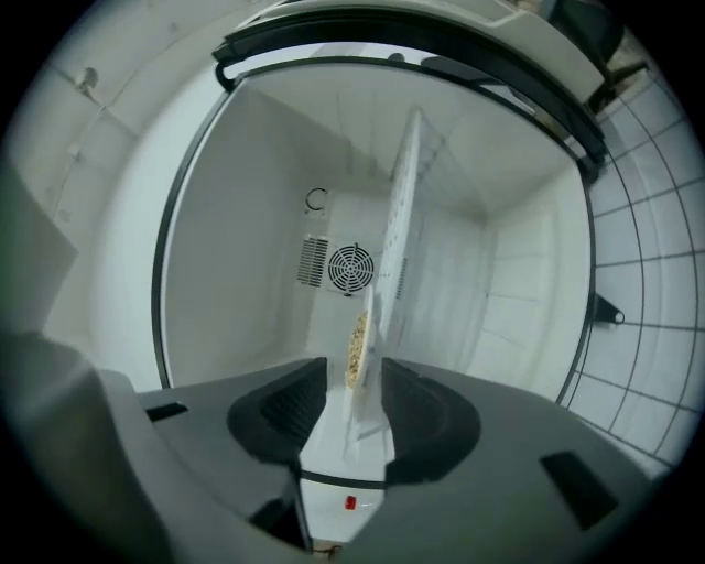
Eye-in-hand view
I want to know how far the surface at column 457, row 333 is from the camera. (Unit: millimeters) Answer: 285 mm
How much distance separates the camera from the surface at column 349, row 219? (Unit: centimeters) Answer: 29.4 cm
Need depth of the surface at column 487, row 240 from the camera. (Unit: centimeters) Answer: 27.0 cm
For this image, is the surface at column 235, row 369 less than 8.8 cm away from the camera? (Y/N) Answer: N
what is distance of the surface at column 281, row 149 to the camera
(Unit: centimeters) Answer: 19.6 cm
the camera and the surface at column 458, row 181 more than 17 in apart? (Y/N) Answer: N
